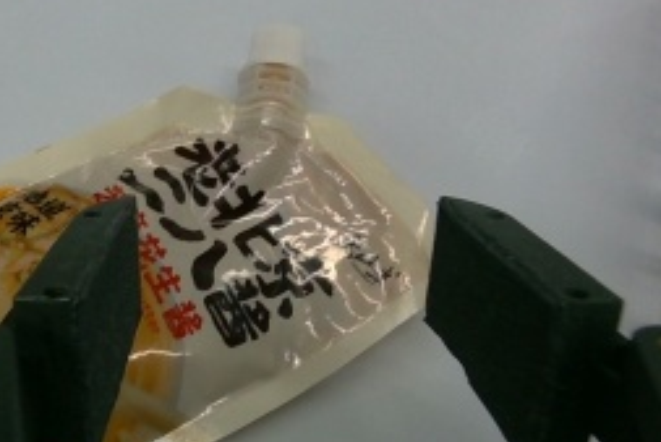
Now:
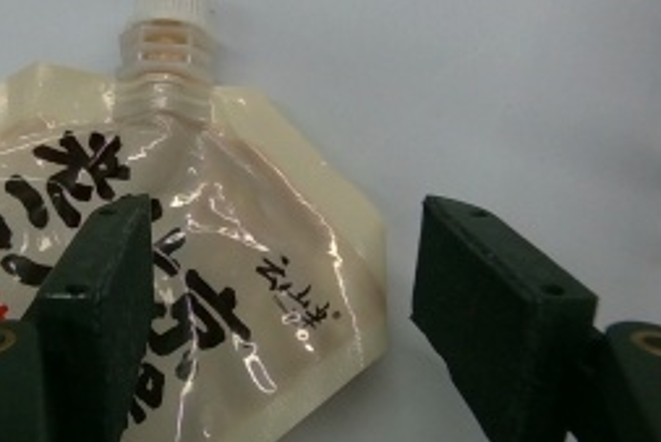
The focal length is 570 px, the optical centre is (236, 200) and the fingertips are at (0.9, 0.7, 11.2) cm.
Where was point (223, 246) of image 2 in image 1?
[312, 225]
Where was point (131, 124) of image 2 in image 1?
[247, 136]
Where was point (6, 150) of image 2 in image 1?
[155, 148]
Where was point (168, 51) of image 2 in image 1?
[277, 85]
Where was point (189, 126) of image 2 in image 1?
[288, 140]
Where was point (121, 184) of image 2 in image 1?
[239, 178]
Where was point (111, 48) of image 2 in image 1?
[230, 81]
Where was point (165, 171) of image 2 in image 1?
[271, 171]
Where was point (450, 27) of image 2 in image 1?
[482, 84]
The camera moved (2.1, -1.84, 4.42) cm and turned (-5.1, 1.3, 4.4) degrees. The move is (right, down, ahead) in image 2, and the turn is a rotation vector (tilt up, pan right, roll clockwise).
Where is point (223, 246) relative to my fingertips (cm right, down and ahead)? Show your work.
Match in image 1: (312, 225)
Lens distortion: small
Corrected for the turn = (312, 225) rotated by (5.1, -1.3, -4.4) degrees = (299, 169)
Parallax in y = 169 - 246 = -77 px
Pixels from centre = 169 - 200 = -31 px
Depth = (focal length * move down - pixels from centre * move ahead) / parallax = (570 * (-1.84) - (-31) * 4.42) / (-77) = (-1048.8 - (-137.02)) / (-77) = -911.78 / (-77) = 11.8 cm
Right of the camera = (x - centre x) * depth / focal length = (223 - 236) * 11.8 / 570 = -0.3 cm
Down from the camera = (y - centre y) * depth / focal length = (246 - 200) * 11.8 / 570 = 1.0 cm
From the fingertips = (right, down, depth) - fingertips = (-0.3, 1.0, 11.8) - (0.9, 0.7, 11.2) = (-1.2, 0.3, 0.6) cm
Is that point where the fingertips would close? maybe
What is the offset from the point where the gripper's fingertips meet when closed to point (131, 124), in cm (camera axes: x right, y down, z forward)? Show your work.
Match in image 1: (247, 136)
Lens distortion: small
Corrected for the turn = (247, 136) rotated by (5.1, -1.3, -4.4) degrees = (227, 84)
Parallax in x = 227 - 131 = 96 px
Pixels from centre = 227 - 236 = -9 px
Depth = (focal length * move right - pixels from centre * move ahead) / parallax = (570 * 2.1 - (-9) * 4.42) / 96 = (1197 - (-39.78)) / 96 = 1236.78 / 96 = 12.9 cm
Right of the camera = (x - centre x) * depth / focal length = (131 - 236) * 12.9 / 570 = -2.4 cm
Down from the camera = (y - centre y) * depth / focal length = (124 - 200) * 12.9 / 570 = -1.7 cm
From the fingertips = (right, down, depth) - fingertips = (-2.4, -1.7, 12.9) - (0.9, 0.7, 11.2) = (-3.3, -2.4, 1.7) cm
Is that point where the fingertips would close? no
